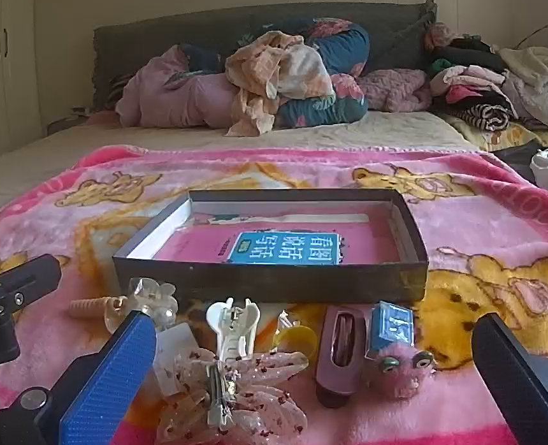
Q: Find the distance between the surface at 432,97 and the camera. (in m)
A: 1.757
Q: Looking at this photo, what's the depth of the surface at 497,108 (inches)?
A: 57.8
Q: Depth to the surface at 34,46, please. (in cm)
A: 248.2
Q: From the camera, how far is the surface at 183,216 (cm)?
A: 54.7
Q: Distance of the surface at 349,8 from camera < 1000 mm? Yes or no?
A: No
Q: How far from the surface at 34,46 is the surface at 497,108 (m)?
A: 3.229
